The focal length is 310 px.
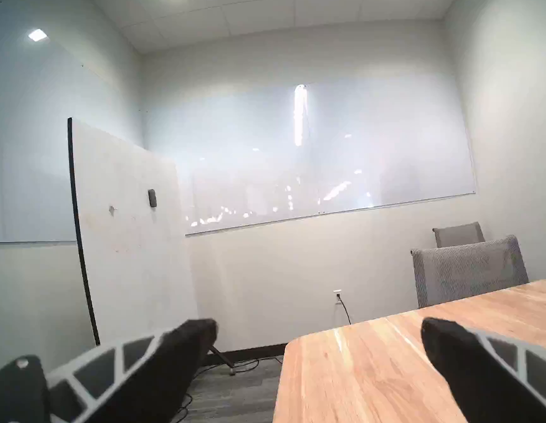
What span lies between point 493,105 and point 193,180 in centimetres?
262.8

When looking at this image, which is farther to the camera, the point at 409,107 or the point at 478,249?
the point at 409,107

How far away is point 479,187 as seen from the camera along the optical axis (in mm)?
2553

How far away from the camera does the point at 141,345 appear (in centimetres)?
8.0

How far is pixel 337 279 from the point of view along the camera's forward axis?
2.643m

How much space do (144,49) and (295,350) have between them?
3.187 m

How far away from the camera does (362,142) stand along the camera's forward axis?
9.019ft

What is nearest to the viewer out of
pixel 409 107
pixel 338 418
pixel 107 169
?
pixel 338 418

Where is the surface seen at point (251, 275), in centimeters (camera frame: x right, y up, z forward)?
(-20.7, -56.1, 273.7)

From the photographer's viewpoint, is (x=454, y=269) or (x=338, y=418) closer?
(x=338, y=418)

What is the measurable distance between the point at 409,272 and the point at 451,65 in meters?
2.062

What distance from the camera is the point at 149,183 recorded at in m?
2.228

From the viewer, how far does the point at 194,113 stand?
115.81 inches

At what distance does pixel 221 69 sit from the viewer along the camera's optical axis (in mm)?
2961

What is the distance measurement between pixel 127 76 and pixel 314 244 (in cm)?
220.5

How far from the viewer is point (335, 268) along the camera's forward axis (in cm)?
265.5

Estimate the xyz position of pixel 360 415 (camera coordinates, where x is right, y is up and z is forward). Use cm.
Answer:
(12.8, -31.5, 42.1)

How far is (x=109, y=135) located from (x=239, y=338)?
189.1 centimetres

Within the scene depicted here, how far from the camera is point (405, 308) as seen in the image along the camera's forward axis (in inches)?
100.13

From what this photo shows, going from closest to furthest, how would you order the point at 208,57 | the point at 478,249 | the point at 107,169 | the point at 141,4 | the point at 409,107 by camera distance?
the point at 478,249 < the point at 107,169 < the point at 141,4 < the point at 409,107 < the point at 208,57

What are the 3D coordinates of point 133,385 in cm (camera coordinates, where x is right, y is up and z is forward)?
(-3.4, -4.0, 6.9)

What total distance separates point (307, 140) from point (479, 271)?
1.993 meters

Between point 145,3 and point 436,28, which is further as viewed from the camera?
point 436,28
